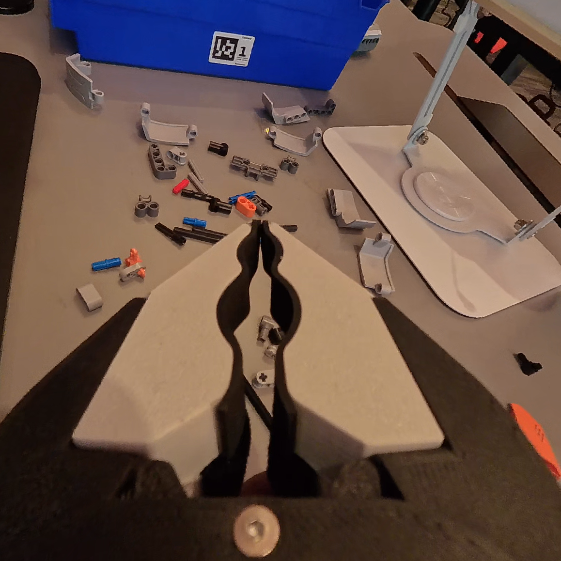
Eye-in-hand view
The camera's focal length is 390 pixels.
farther from camera: the grey table at pixel (57, 148) or the bin at pixel (198, 7)?
=> The bin.
how much behind point (100, 288) is point (309, 109)
Round it.
=> 18 centimetres.
Of the two, point (233, 402) and point (237, 75), which is closest to the camera?
=> Point (233, 402).
Pick the farther one: point (181, 90) or point (171, 148).
=> Point (181, 90).
